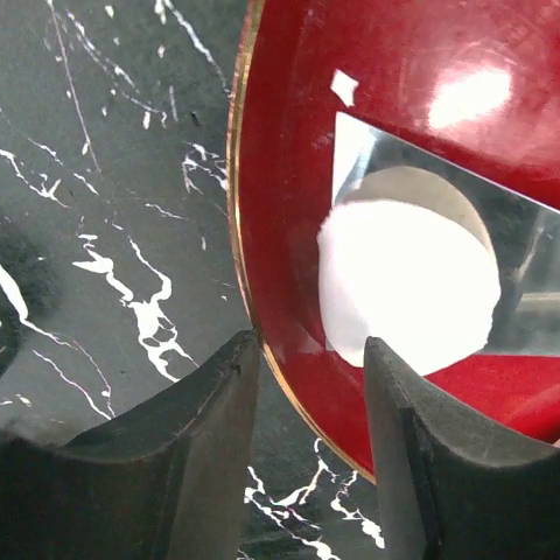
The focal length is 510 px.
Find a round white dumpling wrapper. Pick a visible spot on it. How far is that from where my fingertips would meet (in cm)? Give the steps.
Where the fingertips would meet: pixel (309, 344), depth ≈ 14.9 cm
Round white dumpling wrapper: pixel (410, 287), depth ≈ 14.3 cm
Ahead = object depth − fingertip depth = 14.3 − 14.9 = -0.6 cm
Right of the fingertips ≈ 2.8 cm
Down from the fingertips ≈ -1.7 cm
Straight-line distance = √(ahead² + right² + down²) = √((-0.6)² + 2.8² + (-1.7)²) = 3.3 cm
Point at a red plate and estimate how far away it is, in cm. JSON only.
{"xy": [555, 70], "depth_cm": 12.5}
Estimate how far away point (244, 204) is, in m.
0.13
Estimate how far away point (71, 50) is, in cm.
13.1
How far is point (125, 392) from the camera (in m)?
0.20
